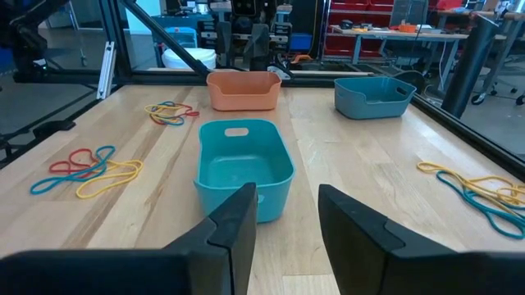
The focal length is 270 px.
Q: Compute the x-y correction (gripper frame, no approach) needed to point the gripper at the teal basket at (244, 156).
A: 37 mm to the left / 91 mm down
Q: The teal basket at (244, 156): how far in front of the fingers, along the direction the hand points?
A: around 270 mm
